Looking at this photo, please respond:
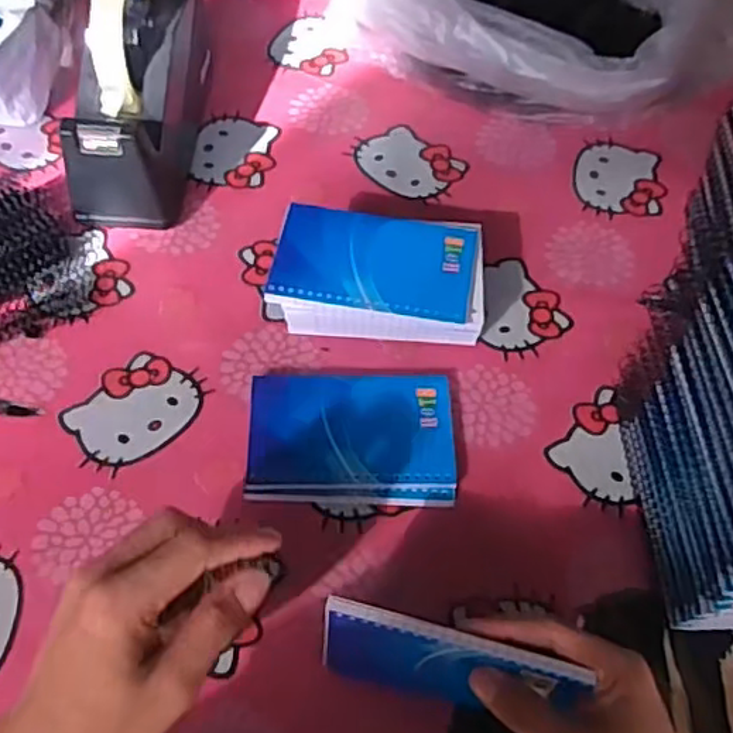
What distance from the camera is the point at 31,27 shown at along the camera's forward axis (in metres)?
0.629

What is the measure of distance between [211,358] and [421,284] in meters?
0.156

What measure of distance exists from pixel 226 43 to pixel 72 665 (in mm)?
602

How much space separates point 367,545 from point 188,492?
118 mm

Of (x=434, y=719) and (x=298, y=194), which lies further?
(x=298, y=194)

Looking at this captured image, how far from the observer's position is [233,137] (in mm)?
674

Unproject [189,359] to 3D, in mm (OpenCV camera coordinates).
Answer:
(-123, -5, 551)

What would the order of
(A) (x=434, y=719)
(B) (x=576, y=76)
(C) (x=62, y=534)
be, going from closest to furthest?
(A) (x=434, y=719) < (C) (x=62, y=534) < (B) (x=576, y=76)

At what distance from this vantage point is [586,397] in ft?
1.781

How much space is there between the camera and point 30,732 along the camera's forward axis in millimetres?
315

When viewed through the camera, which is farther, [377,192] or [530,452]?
[377,192]

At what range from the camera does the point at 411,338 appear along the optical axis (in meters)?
0.546

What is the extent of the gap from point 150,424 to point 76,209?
185 mm

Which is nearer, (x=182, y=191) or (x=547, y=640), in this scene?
(x=547, y=640)

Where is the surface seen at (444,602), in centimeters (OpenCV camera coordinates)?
(4.5, 13.9, 46.3)

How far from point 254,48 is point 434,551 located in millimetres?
506

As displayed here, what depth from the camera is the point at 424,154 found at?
0.669 metres

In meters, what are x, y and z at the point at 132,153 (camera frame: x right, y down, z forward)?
(-0.163, -0.148, 0.552)

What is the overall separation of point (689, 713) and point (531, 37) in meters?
0.496

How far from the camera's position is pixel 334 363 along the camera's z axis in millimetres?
551

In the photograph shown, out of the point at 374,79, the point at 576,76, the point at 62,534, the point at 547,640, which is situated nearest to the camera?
the point at 547,640

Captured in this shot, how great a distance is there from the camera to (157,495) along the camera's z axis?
19.55 inches

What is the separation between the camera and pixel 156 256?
0.599 m
